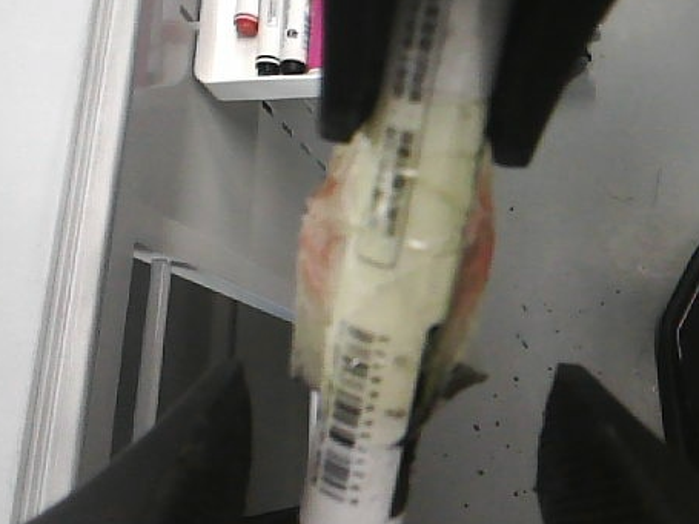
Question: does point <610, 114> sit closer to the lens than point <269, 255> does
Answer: No.

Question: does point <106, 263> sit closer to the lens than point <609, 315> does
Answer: Yes.

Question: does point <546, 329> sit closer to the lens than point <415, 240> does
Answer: No.

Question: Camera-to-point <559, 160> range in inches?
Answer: 43.1

